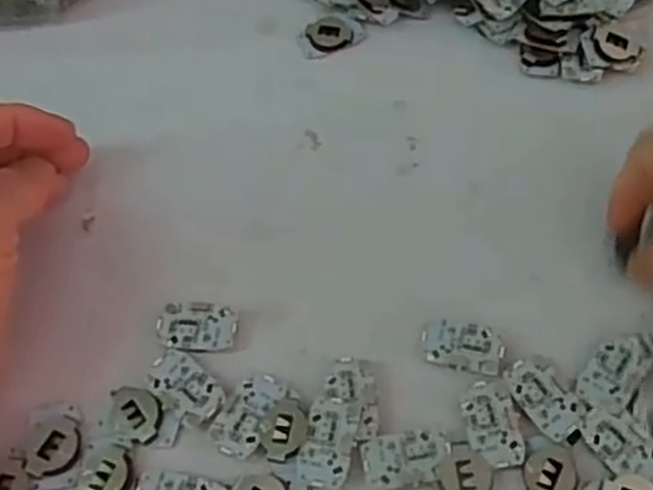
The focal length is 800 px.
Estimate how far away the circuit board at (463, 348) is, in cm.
28.5
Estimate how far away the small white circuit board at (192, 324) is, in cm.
29.2
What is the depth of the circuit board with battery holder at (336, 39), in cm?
36.9
